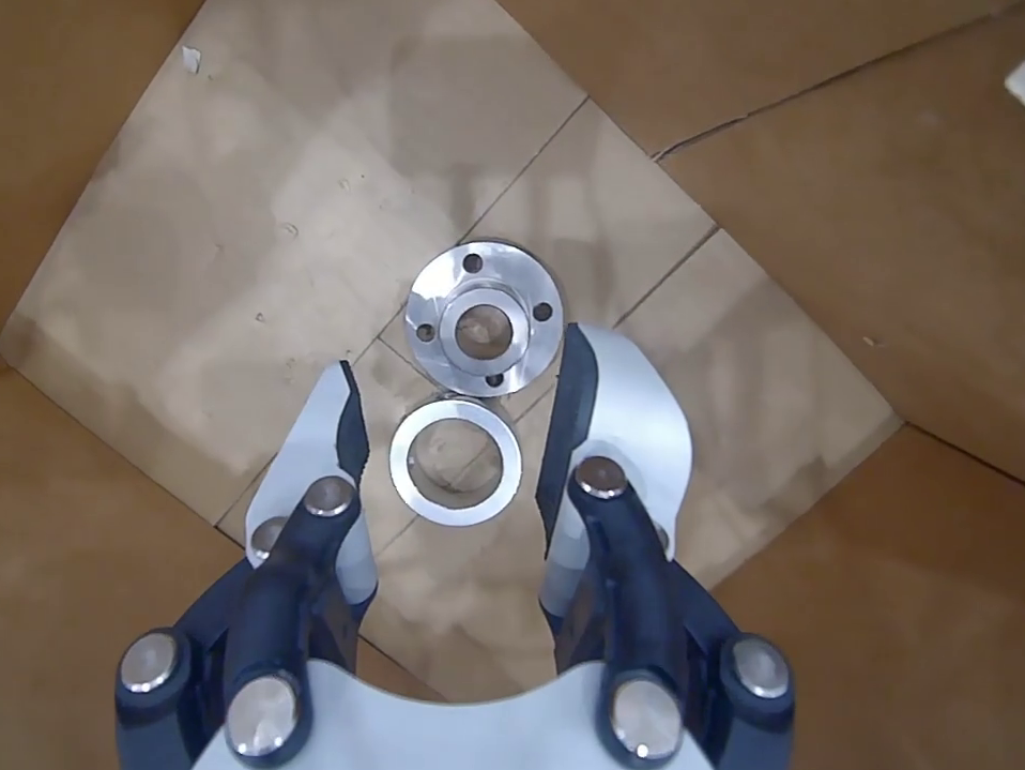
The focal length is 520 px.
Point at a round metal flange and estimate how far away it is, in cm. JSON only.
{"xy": [483, 331], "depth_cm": 19.9}
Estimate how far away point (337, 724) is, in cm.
6.3
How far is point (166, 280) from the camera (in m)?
0.20
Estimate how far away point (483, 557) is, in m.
0.22
